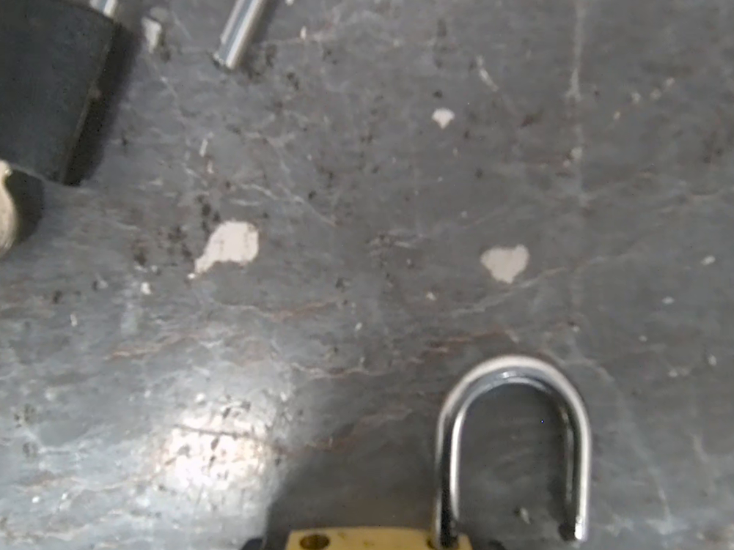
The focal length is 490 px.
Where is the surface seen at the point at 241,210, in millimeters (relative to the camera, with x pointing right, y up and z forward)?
(-24, 11, 93)

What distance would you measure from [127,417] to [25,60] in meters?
0.062

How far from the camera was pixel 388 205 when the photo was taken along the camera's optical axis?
0.298ft

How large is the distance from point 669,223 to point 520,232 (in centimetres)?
2.7

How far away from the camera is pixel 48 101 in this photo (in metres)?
0.083

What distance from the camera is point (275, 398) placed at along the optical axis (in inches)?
3.75

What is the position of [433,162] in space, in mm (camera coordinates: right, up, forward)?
(12, 19, 90)

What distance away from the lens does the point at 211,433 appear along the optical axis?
0.097 metres

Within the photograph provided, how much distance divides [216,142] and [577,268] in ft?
0.229

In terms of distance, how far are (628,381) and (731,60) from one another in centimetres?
5.6

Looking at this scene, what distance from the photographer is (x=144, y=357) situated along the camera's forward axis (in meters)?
0.096

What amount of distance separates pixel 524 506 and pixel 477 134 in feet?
0.218

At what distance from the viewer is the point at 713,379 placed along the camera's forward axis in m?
0.090

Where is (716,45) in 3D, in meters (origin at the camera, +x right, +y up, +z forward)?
(0.060, 0.037, 0.085)

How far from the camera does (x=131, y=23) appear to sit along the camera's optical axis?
92 millimetres

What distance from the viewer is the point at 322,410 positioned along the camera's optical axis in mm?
95

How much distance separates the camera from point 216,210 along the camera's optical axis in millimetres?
93

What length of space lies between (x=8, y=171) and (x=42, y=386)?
0.039 m
